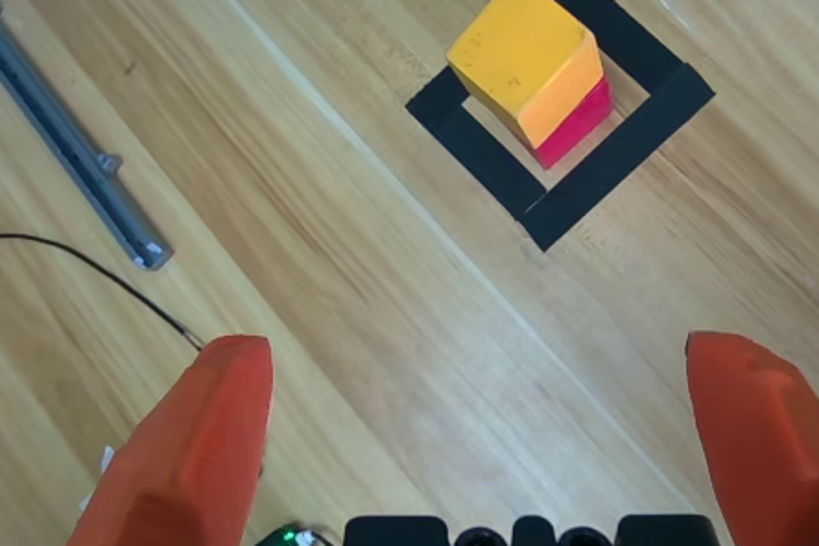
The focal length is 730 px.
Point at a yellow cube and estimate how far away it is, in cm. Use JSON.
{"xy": [524, 50], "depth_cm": 26.0}
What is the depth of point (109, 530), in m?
0.087
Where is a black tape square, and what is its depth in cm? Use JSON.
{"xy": [674, 93], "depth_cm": 32.2}
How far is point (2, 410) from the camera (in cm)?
41.2
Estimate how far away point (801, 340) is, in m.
0.302
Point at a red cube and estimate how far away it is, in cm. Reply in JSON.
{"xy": [578, 122], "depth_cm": 30.7}
